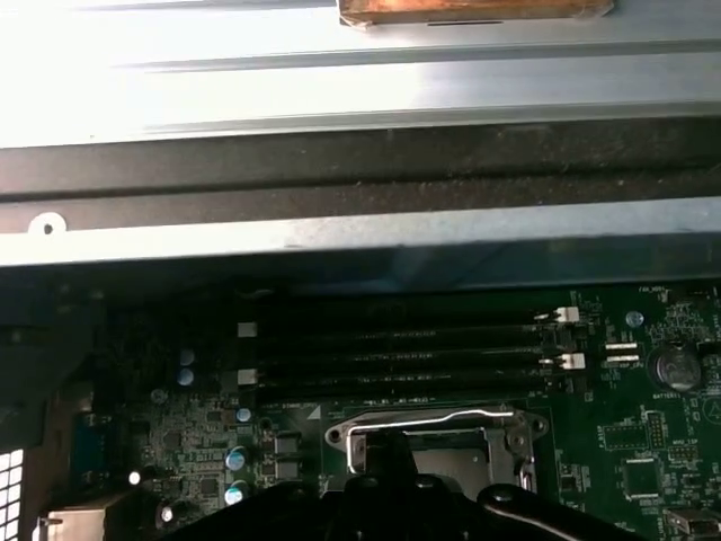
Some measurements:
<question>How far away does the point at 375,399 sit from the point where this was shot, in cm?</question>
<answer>20.6 cm</answer>
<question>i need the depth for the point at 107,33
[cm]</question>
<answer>26.1 cm</answer>
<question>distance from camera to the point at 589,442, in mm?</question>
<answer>204 mm</answer>
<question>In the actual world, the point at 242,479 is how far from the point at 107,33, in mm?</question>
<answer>262 mm</answer>
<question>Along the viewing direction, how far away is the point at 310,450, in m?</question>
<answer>0.204 m</answer>
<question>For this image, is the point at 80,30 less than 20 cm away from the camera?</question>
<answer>no</answer>
